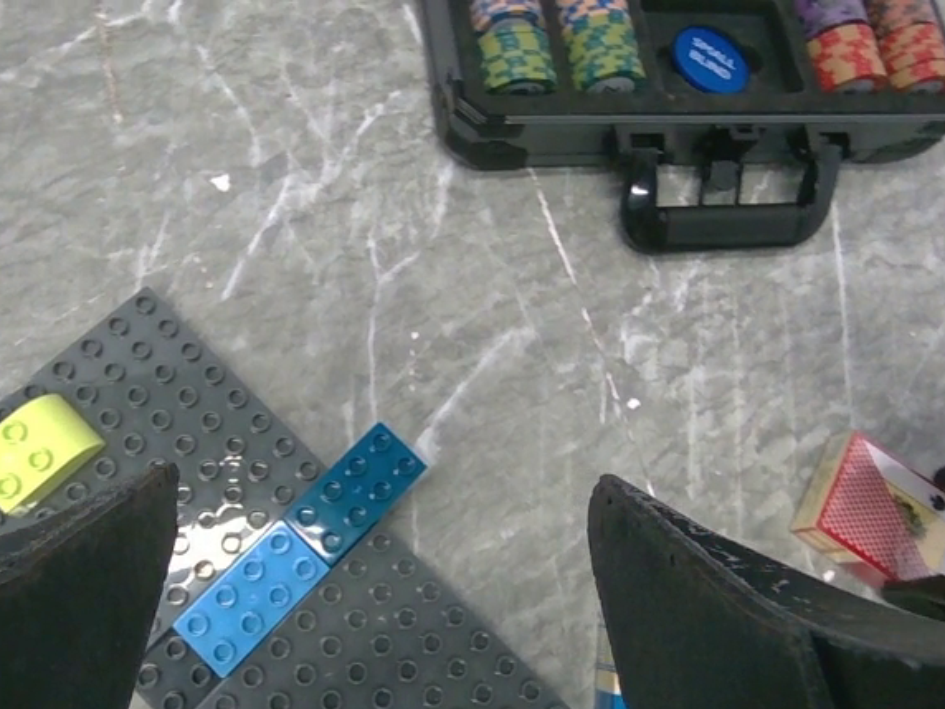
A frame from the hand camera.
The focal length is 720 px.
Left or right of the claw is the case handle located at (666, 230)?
right
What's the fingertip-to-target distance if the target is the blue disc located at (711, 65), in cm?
39.6
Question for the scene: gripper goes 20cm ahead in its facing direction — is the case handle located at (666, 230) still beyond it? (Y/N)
Y
